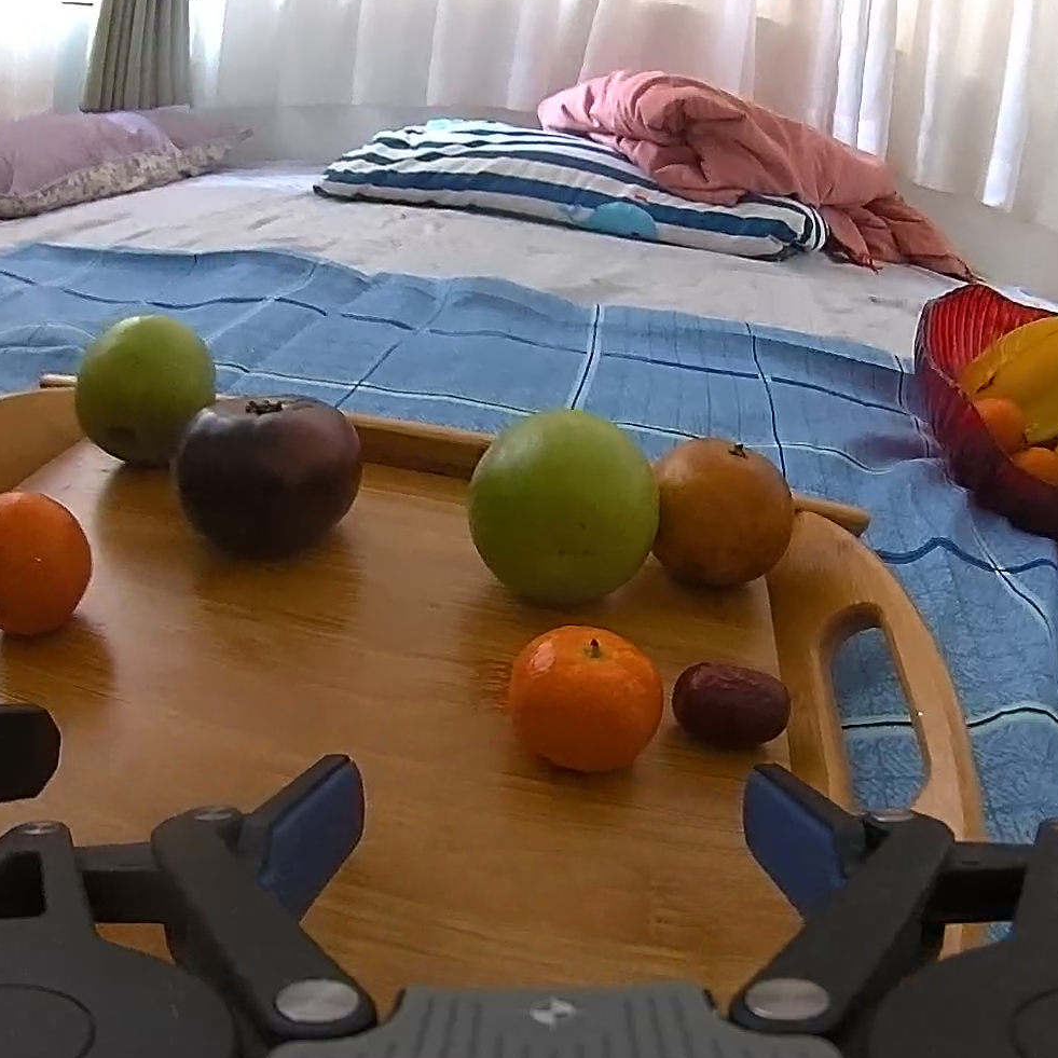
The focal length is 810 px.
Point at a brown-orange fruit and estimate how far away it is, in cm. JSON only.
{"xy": [723, 526], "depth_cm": 25.4}
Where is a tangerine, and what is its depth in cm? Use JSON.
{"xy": [585, 699], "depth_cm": 18.5}
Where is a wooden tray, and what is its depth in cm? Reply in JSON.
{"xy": [942, 752], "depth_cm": 17.4}
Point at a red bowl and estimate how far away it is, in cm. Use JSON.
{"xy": [953, 407], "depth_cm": 39.6}
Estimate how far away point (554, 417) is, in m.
0.240
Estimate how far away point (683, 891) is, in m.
0.170
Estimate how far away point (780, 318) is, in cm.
69.6
